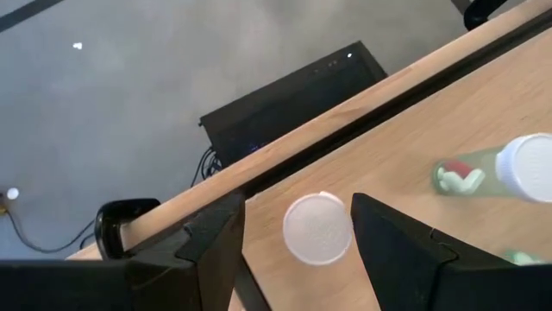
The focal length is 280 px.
Operator: Please tell me the depth of the white cap as seen from the camera.
[A] 15.9 cm
[B] 5.1 cm
[C] 28.2 cm
[D] 9.0 cm
Robot: A
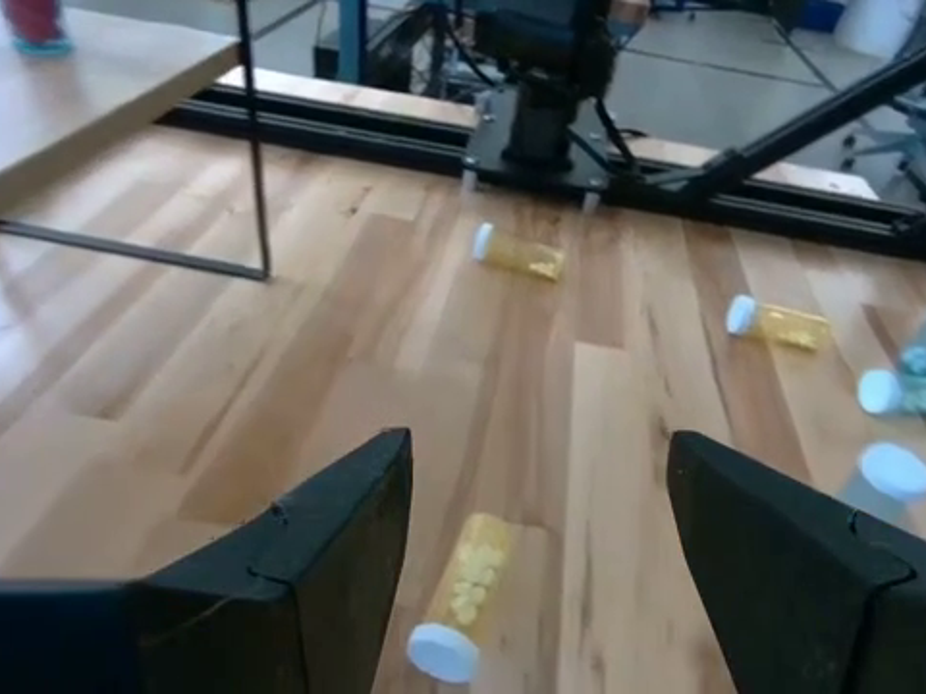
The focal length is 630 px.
Operator: Please tell me the depth of the fallen yellow bottle @ (463, 592) as seen from the camera.
[A] 107.4 cm
[B] 25.7 cm
[C] 52.5 cm
Robot: B
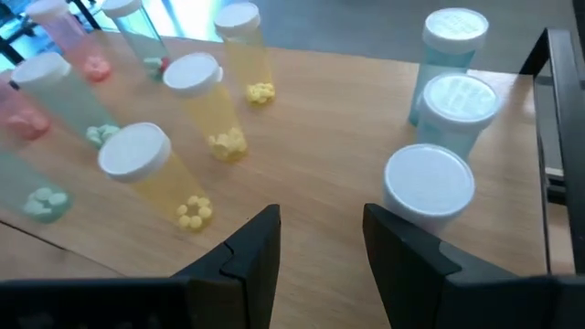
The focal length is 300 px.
Operator: Please tell me the depth of the blue bottles @ (430, 186) as seen from the camera.
[A] 30.2 cm
[B] 4.6 cm
[C] 8.7 cm
[D] 16.2 cm
Robot: C
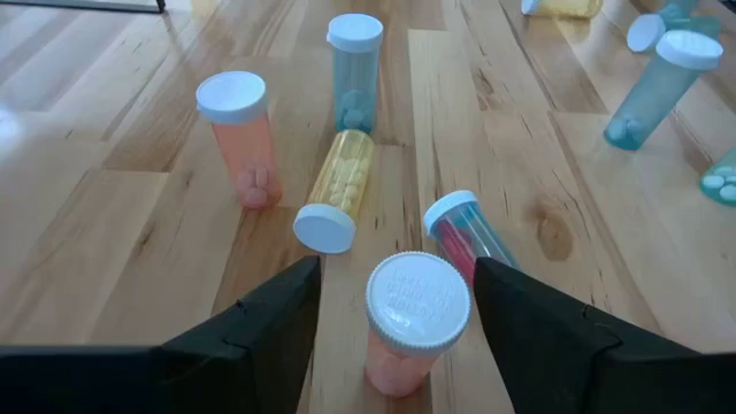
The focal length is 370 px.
Operator: Please tell me the depth of the upright pink bottle @ (414, 327) as seen from the camera.
[A] 5.9 cm
[B] 8.7 cm
Robot: B
